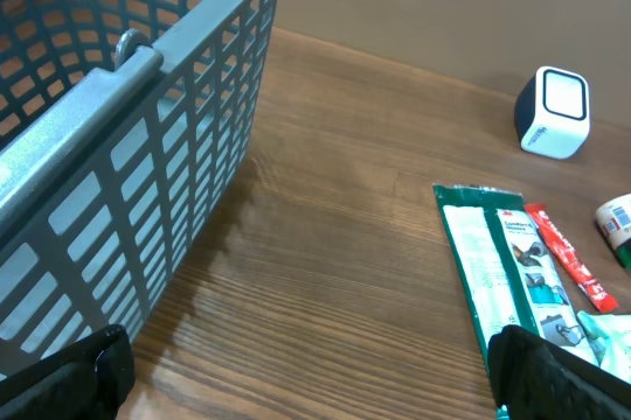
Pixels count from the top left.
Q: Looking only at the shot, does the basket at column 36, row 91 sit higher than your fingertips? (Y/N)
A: Y.
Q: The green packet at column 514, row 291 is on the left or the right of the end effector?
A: Right.
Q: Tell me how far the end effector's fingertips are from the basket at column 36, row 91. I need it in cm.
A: 38.1 cm.
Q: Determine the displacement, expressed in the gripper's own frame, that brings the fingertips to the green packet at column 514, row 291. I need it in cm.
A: Right: 22.5 cm, down: 19.8 cm and forward: 27.5 cm.
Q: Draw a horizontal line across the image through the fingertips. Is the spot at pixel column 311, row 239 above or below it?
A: Above.
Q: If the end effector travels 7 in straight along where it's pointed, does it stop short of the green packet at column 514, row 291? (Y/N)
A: Y.
